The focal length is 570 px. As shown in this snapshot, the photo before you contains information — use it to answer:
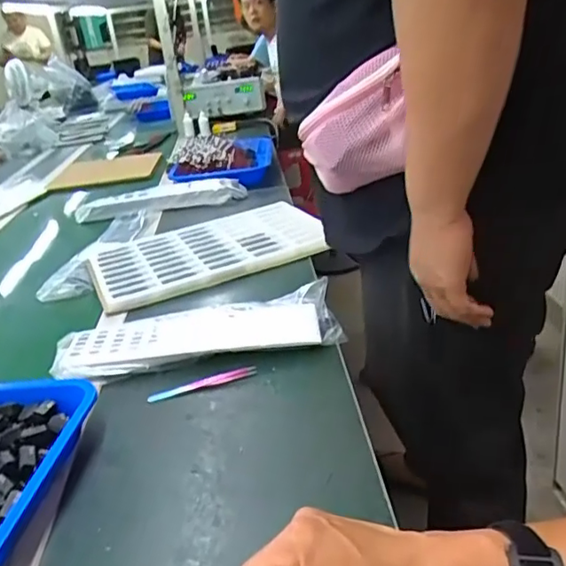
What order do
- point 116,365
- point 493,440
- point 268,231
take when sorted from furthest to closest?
1. point 268,231
2. point 493,440
3. point 116,365

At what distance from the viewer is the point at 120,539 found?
48.7 centimetres

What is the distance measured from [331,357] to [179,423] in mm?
195

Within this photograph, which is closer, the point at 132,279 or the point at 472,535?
the point at 472,535

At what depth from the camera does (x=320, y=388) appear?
637 millimetres

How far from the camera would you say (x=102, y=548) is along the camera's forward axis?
483 millimetres

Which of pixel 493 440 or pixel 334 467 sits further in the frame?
pixel 493 440

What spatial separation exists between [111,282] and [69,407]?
340mm

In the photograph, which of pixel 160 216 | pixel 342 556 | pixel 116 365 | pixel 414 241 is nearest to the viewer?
pixel 342 556

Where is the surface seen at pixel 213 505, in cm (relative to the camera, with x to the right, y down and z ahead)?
(-6.2, 19.8, 50.7)

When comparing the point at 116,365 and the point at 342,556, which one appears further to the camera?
the point at 116,365

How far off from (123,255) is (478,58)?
714 millimetres

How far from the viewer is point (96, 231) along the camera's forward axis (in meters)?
1.293

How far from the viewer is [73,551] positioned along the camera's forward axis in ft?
1.596

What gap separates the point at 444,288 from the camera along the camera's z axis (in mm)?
603

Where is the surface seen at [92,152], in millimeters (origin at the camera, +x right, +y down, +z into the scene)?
(-686, -471, 2049)

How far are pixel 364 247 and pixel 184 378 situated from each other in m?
0.280

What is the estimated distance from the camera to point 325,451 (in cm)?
55.7

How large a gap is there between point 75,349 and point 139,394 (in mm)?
114

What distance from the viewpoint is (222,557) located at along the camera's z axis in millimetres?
458

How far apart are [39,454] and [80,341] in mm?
213

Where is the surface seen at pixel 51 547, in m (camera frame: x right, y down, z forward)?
(-0.203, 0.231, 0.497)

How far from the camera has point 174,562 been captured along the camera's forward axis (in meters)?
0.462
